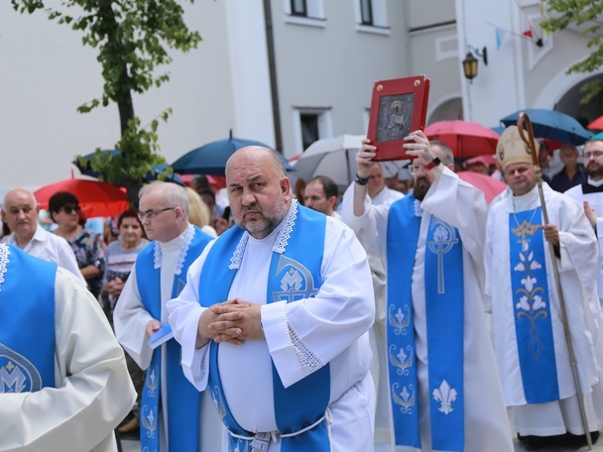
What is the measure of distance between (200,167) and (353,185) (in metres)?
5.28

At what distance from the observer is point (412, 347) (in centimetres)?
607

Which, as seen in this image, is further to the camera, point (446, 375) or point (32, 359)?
point (446, 375)

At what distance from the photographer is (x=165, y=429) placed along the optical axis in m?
5.63

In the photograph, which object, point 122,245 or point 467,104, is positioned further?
point 467,104

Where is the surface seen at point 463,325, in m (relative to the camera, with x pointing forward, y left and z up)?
(5.91, -0.96, -0.59)

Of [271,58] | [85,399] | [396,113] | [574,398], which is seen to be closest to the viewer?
[85,399]

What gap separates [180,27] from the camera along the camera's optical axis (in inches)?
366

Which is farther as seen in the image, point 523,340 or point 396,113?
point 523,340

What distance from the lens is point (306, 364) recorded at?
3.72 meters

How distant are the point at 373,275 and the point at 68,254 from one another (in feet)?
7.57

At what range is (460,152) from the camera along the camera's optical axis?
1401cm

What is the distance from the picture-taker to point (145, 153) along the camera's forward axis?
9170 millimetres

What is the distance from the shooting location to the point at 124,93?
916 centimetres

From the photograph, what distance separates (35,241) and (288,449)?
3915mm

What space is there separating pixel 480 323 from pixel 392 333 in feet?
1.84

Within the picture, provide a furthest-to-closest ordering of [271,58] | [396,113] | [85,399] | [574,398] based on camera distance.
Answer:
[271,58] > [574,398] > [396,113] > [85,399]

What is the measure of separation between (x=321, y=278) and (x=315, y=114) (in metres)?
16.1

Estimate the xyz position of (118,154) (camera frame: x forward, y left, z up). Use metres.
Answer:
(9.32, 1.69, 0.67)

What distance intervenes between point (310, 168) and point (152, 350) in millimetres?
6968

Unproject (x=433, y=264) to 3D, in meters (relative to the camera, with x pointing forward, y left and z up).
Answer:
(6.01, -0.79, -0.23)

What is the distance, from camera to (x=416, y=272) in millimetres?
6099

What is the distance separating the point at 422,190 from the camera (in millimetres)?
6006
